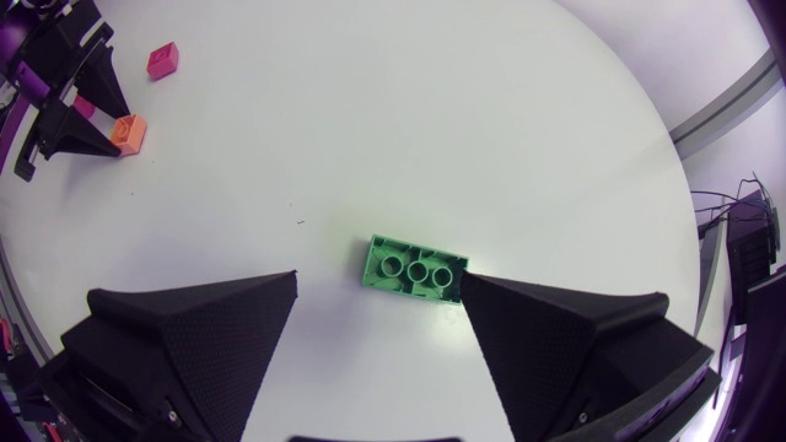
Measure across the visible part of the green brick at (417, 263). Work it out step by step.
Physical size ≈ 3.1 cm
Endpoints: (410, 295), (421, 246)
Size in pixels = √((421 − 410)² + (295 − 246)²) = 50 px
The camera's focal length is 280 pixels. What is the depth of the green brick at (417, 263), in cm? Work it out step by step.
Depth = focal length × physical size / size in pixels = 280 × 3.1 / 50 = 17.4 cm
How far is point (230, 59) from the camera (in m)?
0.219
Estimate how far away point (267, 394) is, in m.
0.145
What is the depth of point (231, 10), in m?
0.244
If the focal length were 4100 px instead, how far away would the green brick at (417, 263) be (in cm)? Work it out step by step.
Depth = focal length × physical size / size in pixels = 4100 × 3.1 / 50 = 254.2 cm
